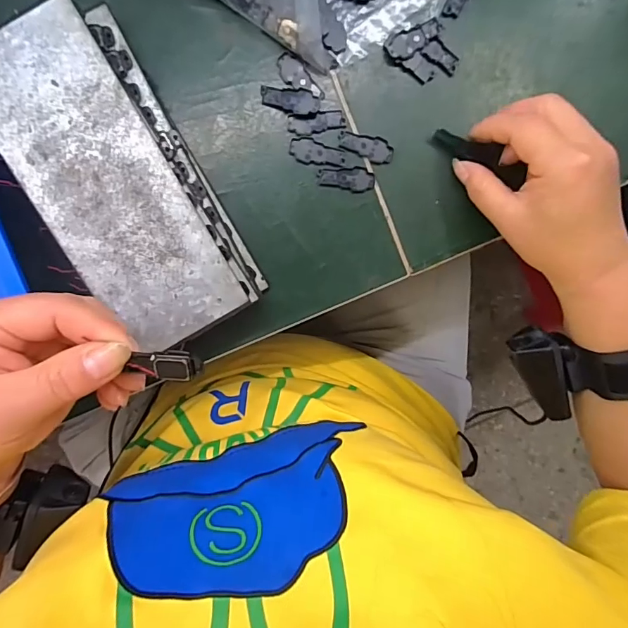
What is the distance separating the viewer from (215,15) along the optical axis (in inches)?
11.45

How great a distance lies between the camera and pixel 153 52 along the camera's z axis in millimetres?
287

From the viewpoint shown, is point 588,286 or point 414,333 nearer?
point 588,286

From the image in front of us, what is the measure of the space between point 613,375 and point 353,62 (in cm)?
26.7

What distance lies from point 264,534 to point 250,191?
8.39 inches

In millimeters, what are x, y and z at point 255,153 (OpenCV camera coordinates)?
(-39, -109, 303)

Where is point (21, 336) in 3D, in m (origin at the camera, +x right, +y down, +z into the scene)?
(-0.125, 0.010, 0.191)

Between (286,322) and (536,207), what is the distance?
175 millimetres

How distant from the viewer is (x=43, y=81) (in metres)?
0.252

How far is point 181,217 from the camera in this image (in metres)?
0.267

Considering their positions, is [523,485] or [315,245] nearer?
[315,245]

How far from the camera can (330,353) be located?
0.468 meters

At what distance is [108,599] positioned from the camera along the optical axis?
21.4cm

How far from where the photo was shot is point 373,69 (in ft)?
0.996

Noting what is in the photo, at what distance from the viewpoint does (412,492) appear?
0.245 m

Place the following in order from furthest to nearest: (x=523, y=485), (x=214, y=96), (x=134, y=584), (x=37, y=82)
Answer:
(x=523, y=485)
(x=214, y=96)
(x=37, y=82)
(x=134, y=584)

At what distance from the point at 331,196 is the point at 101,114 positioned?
148mm

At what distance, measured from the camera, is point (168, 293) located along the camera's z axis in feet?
0.894

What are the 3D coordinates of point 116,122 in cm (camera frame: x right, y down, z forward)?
(-11.3, -11.0, 25.7)

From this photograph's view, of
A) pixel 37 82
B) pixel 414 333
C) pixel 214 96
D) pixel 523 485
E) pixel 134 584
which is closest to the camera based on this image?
pixel 134 584

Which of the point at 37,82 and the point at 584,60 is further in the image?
the point at 584,60

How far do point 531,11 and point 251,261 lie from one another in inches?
10.25

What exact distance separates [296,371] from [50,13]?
30.1 centimetres
